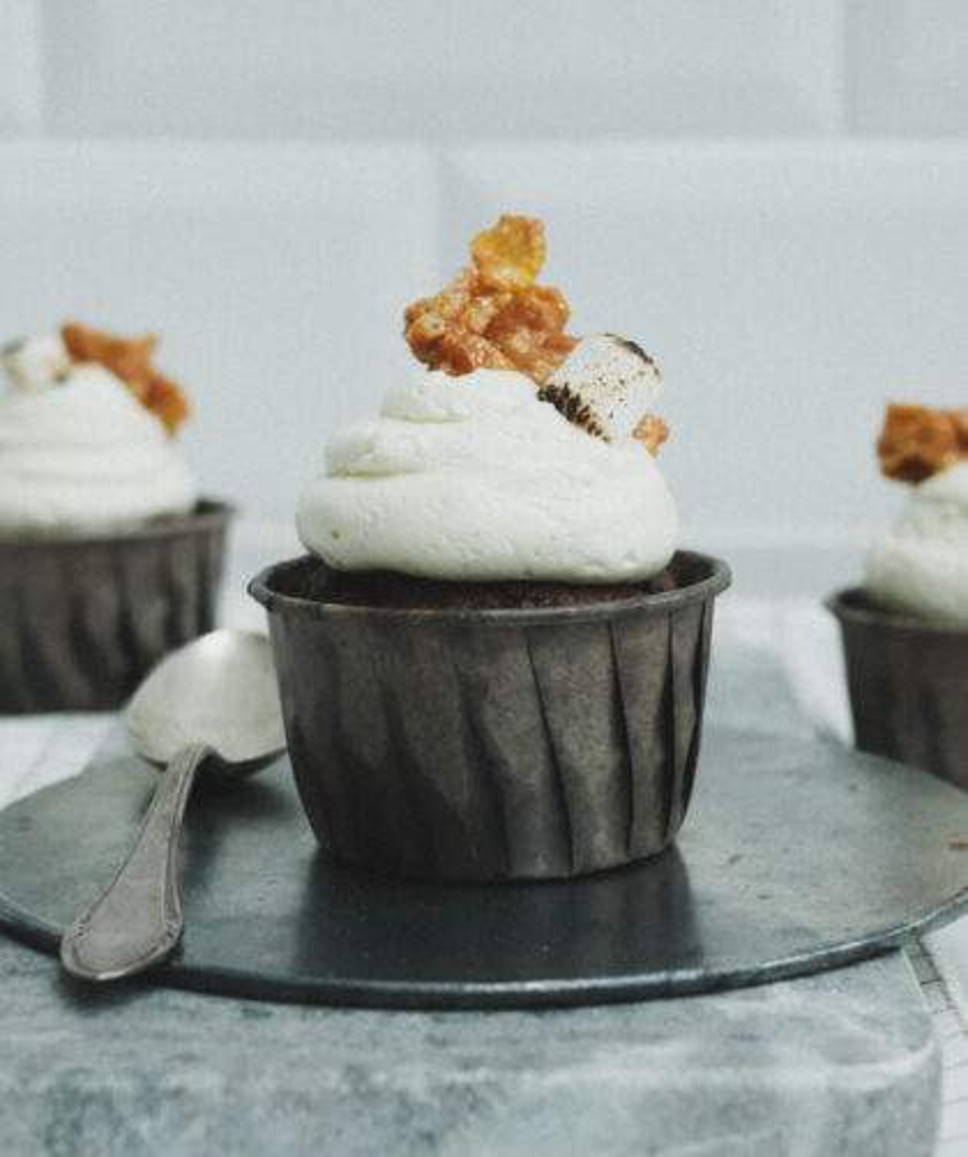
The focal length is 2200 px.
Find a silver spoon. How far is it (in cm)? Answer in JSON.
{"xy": [180, 738], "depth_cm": 34.6}
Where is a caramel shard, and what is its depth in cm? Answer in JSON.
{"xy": [494, 309], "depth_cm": 31.8}
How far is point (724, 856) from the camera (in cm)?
30.1
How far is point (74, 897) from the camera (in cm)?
28.7
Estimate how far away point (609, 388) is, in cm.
30.1
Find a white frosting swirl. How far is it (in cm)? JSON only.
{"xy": [485, 489], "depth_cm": 29.2}
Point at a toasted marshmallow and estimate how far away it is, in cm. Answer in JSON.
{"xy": [605, 386], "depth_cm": 30.1}
